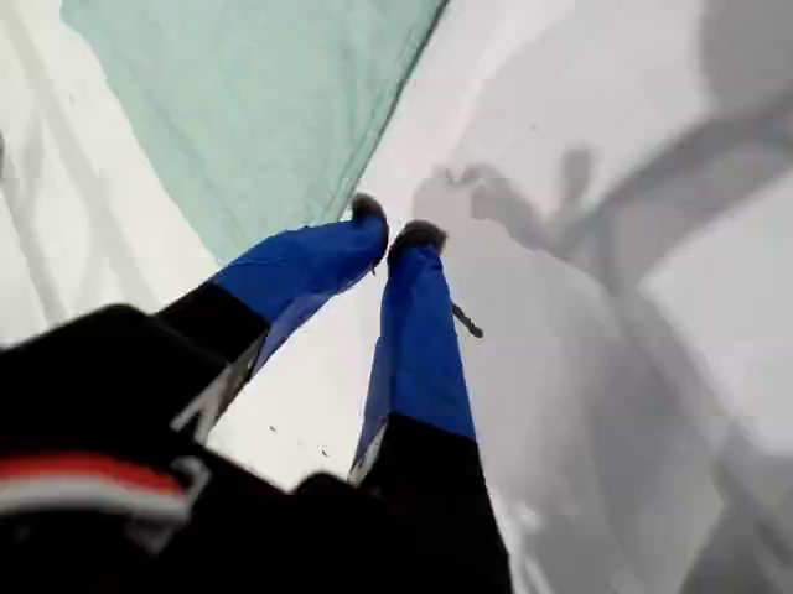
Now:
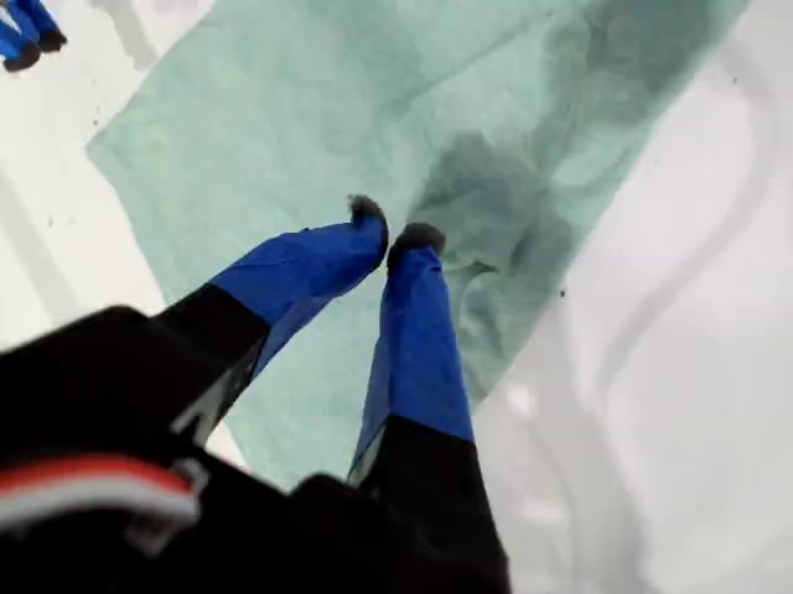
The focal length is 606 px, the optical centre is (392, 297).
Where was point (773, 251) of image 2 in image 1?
out of view
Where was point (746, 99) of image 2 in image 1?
out of view
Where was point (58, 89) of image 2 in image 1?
out of view
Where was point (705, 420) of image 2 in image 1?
out of view
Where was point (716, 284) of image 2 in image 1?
out of view
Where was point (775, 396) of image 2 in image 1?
out of view
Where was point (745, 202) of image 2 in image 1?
out of view
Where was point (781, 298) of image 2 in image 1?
out of view
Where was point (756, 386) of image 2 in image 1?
out of view
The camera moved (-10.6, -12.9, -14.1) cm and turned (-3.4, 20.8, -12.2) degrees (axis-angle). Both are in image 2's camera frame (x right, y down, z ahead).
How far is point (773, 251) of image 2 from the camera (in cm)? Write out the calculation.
In image 1: out of view, so can't triangulate
Estimated depth ≈ 22.6 cm
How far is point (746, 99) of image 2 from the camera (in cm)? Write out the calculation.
In image 1: out of view, so can't triangulate
Estimated depth ≈ 21.7 cm
